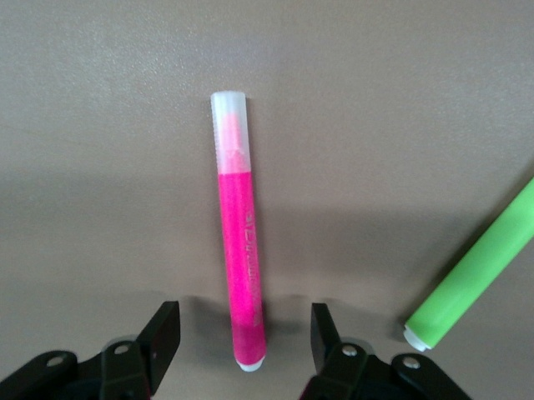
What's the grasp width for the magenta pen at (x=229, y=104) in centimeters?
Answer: 1.5 cm
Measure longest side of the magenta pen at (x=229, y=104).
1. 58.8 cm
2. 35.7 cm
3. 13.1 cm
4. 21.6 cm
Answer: 3
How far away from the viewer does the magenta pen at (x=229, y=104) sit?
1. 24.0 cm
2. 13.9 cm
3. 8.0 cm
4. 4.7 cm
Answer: 2
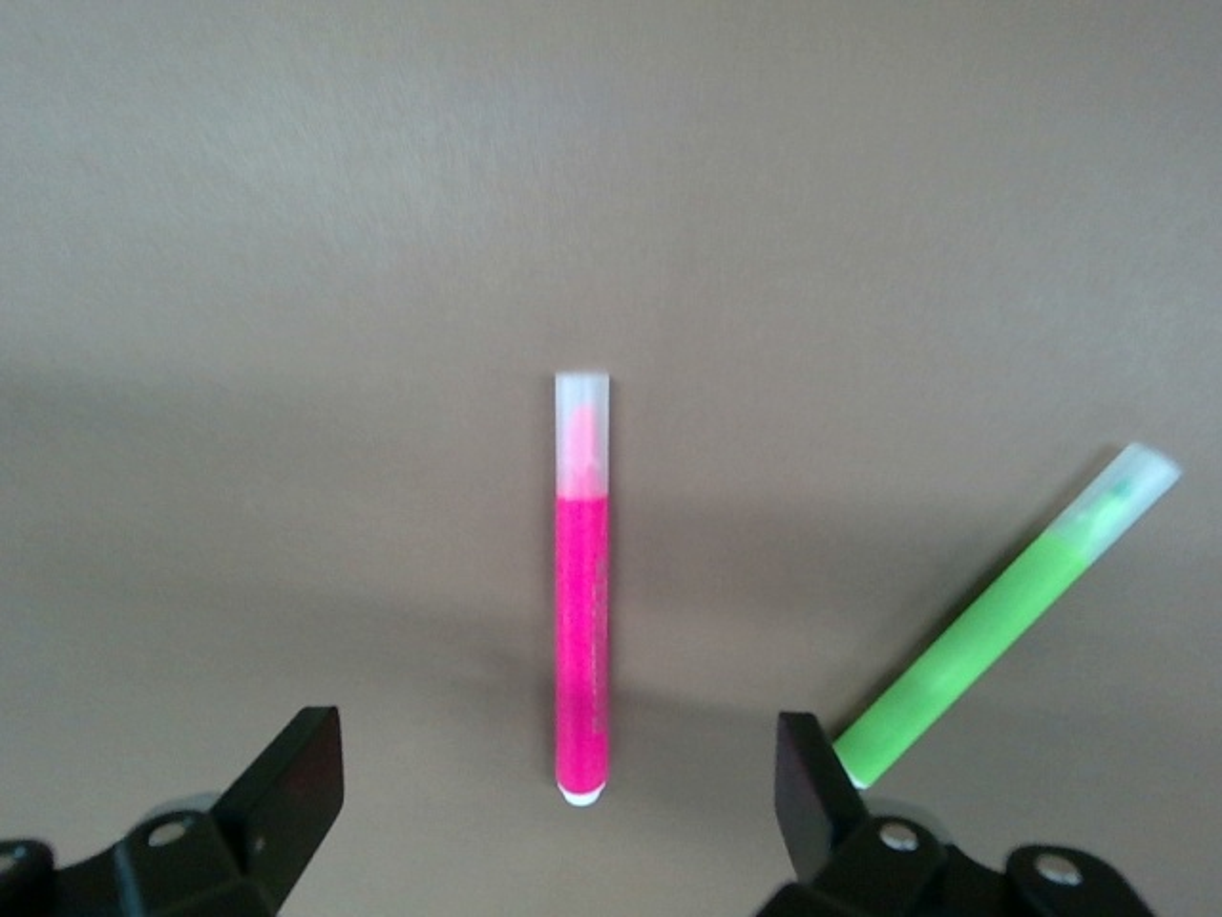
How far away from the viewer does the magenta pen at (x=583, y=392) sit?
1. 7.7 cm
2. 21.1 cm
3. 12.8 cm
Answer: 2
